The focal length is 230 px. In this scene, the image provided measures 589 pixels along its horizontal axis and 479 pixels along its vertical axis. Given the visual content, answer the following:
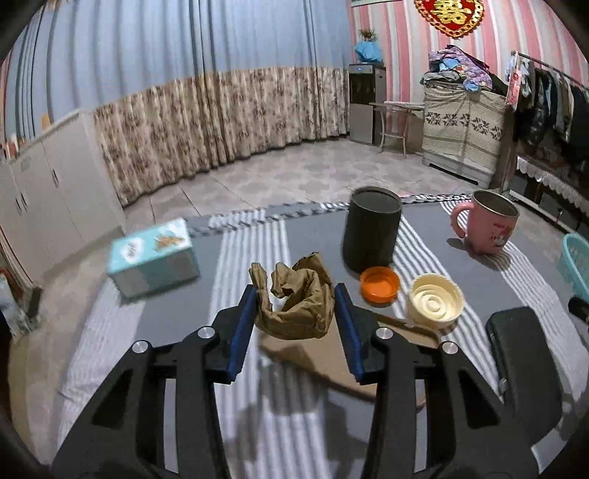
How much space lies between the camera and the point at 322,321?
4.33 inches

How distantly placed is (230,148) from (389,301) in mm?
2240

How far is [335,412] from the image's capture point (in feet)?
0.404

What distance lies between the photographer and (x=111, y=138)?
1.299 metres

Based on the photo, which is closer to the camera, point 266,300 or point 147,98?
point 266,300

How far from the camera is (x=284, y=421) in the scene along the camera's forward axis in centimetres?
11.9

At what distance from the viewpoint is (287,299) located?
120mm

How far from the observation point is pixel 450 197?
35.1cm

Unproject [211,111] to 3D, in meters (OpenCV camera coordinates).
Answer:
(-0.770, -1.131, 1.780)

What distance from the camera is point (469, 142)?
4.576 ft

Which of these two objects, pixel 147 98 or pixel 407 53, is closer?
pixel 147 98

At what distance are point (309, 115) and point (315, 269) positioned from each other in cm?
270.7

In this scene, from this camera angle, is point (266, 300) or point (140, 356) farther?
point (266, 300)

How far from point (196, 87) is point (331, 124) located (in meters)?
1.692

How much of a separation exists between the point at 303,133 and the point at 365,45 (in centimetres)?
140.5

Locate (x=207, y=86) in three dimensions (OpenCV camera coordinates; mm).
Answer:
(-783, -1329, 1630)

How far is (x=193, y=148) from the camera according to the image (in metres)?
1.859

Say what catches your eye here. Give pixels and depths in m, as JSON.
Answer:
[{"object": "crumpled brown paper", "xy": [298, 306], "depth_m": 0.110}, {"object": "pink mug", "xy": [489, 228], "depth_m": 0.206}, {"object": "orange cap", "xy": [378, 285], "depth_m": 0.212}, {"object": "teal tissue box", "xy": [155, 258], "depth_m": 0.211}, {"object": "black canister", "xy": [369, 232], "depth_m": 0.214}, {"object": "cream lid", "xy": [434, 303], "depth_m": 0.182}]
